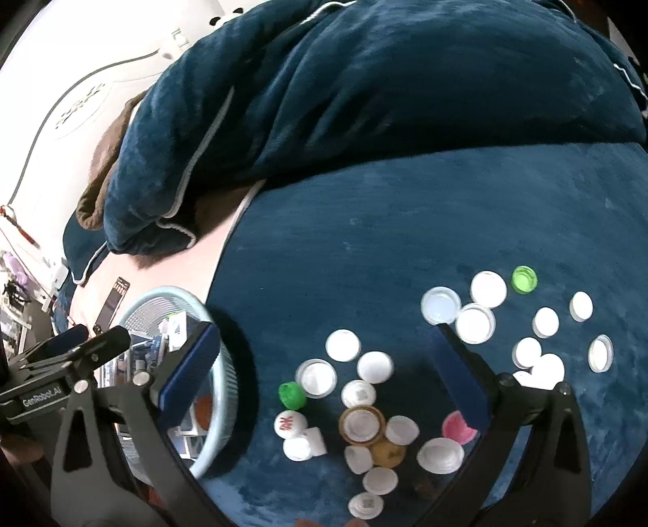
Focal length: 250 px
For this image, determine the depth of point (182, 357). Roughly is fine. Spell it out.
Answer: Three inches.
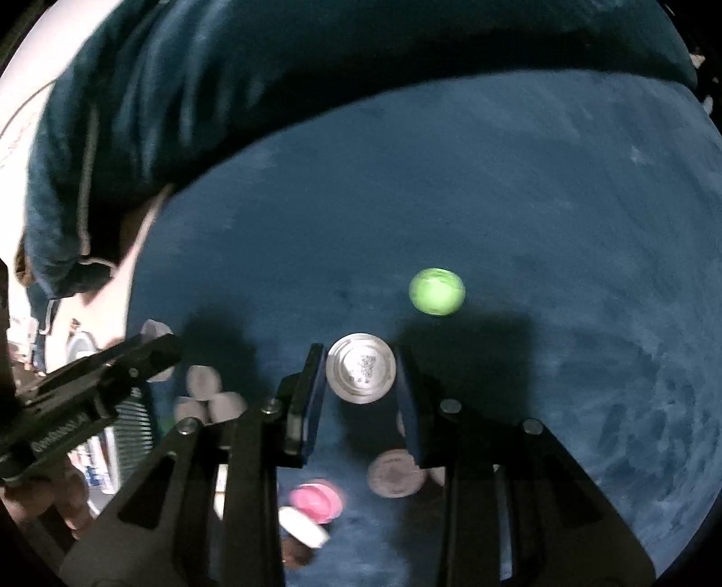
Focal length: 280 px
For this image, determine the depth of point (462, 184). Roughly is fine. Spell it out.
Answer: Eight inches.
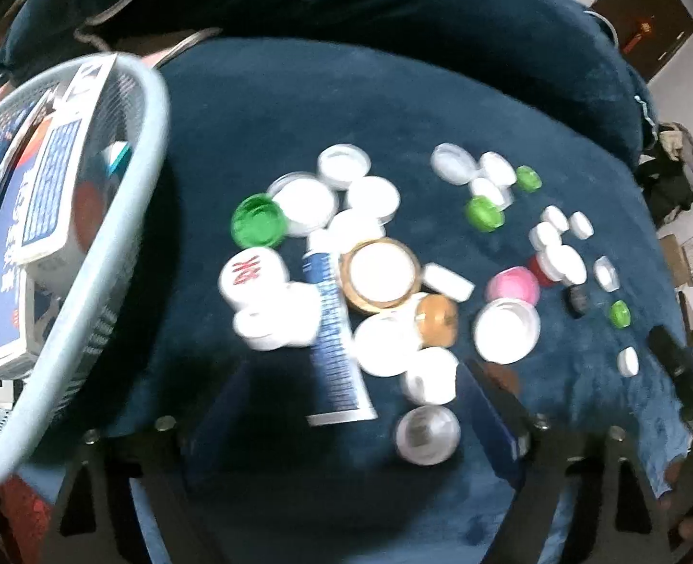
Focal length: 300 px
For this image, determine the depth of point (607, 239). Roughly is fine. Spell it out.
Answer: Twelve inches.
